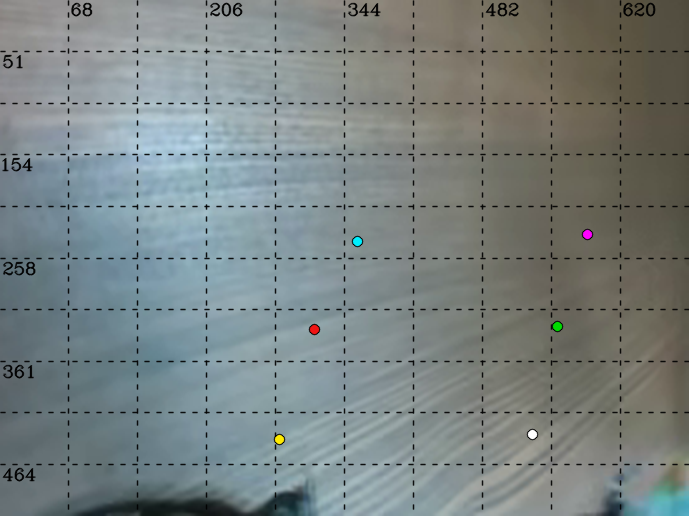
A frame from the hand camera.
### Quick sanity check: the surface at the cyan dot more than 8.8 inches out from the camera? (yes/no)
yes

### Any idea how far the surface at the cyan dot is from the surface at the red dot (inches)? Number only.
1.9

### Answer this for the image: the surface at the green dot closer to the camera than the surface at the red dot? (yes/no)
no

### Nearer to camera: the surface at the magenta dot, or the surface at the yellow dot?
surface at the yellow dot

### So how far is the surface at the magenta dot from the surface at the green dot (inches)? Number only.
3.4

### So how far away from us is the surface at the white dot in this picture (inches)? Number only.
23.1

